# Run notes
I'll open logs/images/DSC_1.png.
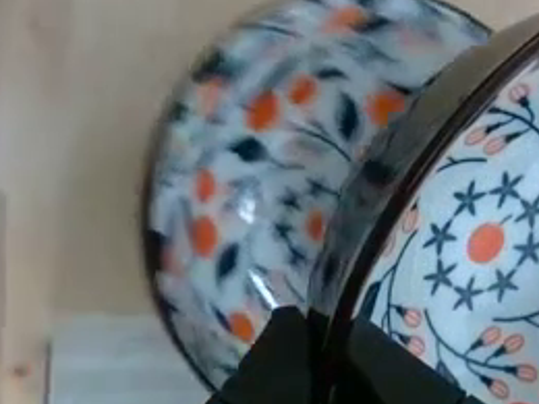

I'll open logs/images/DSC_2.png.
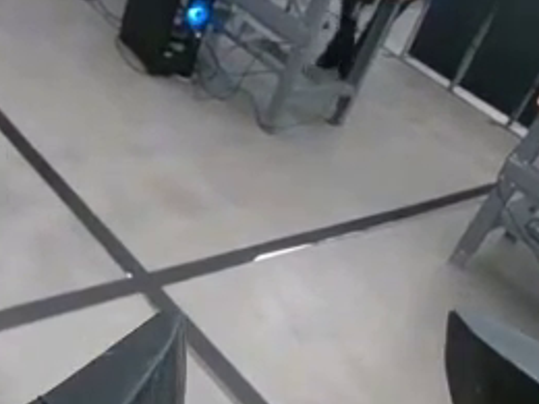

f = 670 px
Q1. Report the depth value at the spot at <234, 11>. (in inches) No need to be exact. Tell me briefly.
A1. Somewhere near 167 inches.

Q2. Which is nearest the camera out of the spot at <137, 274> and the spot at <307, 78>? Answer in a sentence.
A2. It looks like the spot at <137, 274> is nearer.

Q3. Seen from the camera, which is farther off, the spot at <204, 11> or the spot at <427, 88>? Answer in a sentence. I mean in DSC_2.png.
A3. The spot at <427, 88> is the farther one.

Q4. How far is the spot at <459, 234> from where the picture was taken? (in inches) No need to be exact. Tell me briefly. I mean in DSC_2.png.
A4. Approximately 134 inches.

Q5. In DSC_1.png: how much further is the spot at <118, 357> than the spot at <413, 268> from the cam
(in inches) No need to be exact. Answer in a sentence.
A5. The spot at <118, 357> sits 3 inches further back.

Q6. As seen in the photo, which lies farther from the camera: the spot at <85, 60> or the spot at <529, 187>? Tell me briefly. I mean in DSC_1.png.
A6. The spot at <85, 60>, by depth.

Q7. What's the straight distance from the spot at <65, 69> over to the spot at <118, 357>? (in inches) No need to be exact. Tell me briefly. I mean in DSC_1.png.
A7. Around 4 inches.

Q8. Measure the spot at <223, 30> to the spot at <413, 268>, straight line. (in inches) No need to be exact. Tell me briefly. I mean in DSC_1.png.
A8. About 5 inches.

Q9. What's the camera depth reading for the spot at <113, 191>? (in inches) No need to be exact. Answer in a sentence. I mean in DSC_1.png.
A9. It's 8 inches away.

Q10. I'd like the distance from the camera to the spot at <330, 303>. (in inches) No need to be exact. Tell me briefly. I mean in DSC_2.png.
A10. About 100 inches from the camera.

